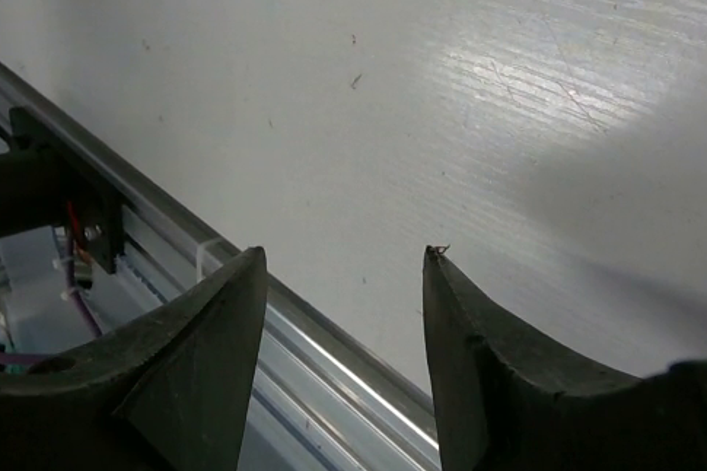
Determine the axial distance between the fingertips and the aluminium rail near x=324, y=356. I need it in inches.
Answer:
1.1
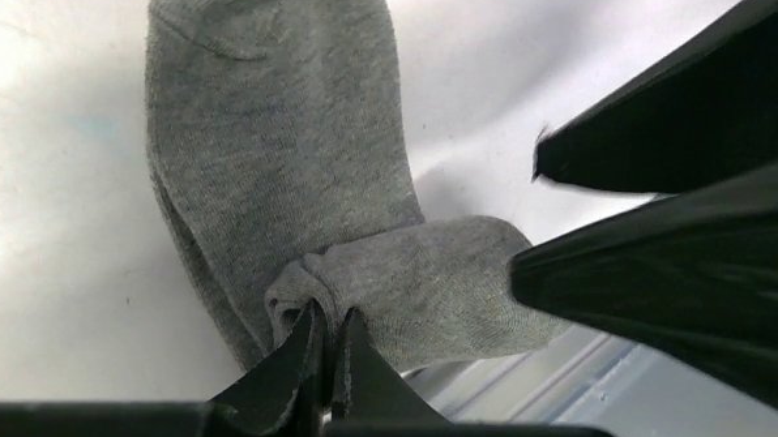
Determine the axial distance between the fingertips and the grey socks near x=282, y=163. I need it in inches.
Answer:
1.6
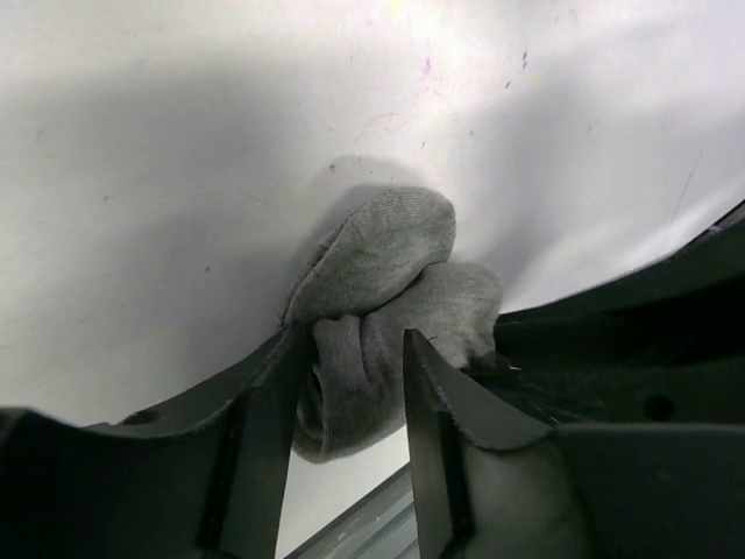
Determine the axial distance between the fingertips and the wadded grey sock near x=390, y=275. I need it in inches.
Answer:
1.3
